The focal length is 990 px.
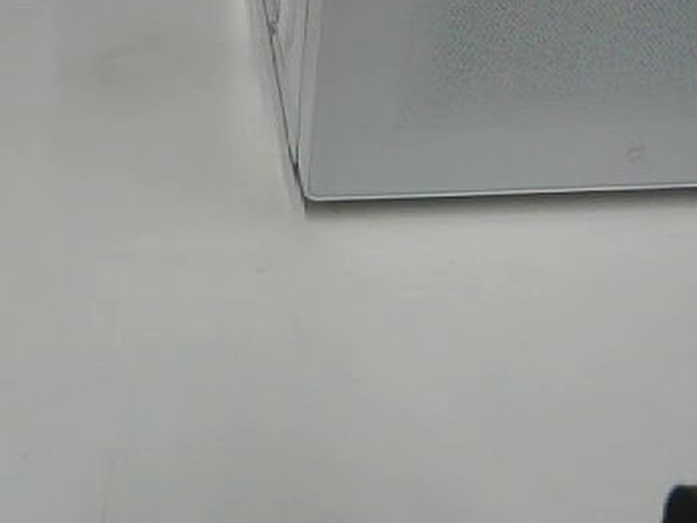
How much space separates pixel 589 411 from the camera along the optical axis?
0.467 metres

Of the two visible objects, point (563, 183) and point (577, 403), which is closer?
point (577, 403)

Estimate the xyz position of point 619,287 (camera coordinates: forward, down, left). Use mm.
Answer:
(526, 14, -138)

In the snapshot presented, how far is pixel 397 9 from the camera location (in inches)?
18.06

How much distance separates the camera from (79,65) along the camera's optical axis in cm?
63.4

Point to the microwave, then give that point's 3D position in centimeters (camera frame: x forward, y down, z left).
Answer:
(575, 49), at (49.5, -10.2, -10.8)

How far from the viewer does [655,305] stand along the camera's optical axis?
0.519 m

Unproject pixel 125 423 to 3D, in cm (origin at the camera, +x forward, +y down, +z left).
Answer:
(43.7, 7.3, 10.1)

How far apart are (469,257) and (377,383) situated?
0.336 ft

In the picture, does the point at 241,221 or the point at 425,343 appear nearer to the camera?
the point at 425,343

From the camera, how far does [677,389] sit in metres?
0.481

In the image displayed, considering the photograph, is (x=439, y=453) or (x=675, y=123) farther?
(x=675, y=123)

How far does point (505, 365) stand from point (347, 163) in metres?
0.132

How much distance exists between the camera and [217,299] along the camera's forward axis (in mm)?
497

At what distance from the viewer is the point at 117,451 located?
42.6 centimetres

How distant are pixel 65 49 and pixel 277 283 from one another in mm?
253

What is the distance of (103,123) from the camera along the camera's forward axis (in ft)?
1.942

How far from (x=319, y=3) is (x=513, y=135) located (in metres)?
0.132
